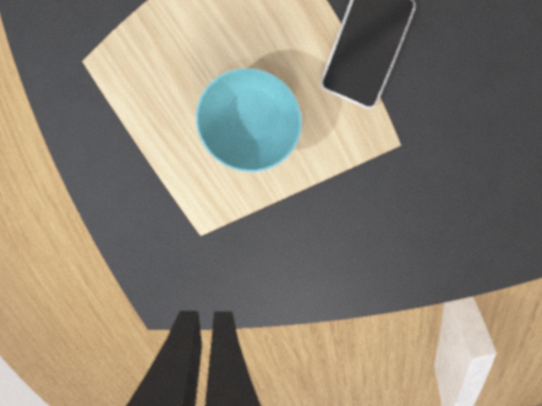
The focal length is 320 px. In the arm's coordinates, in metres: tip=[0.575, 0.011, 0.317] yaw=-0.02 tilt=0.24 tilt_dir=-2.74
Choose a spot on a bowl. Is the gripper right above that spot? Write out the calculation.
Bowl: at (248, 120)
Going straight down, the gripper lands at: (288, 116)
Error right in the image ≈ -0.047 m
Error up in the image ≈ -0.009 m
Image right, in the arm's axes = (cos(yaw), sin(yaw)) = (cos(-0.02), sin(-0.02)) = (1.000, -0.020)
Image up, in the arm's axes = (-sin(yaw), cos(yaw)) = (0.020, 1.000)
Move = error right × image right + error up × image up = -0.047 × (1.000, -0.020) + (-0.009) × (0.020, 1.000) = (-0.047, -0.008) m
Target = tip + move = (0.575, 0.011) + (-0.047, -0.008) = (0.528, 0.003) m
Length of the move = √((-0.047)² + (-0.008)²) = 0.048 m
Lined up (within 0.02 m)? 0.048 ≥ 0.02, so no
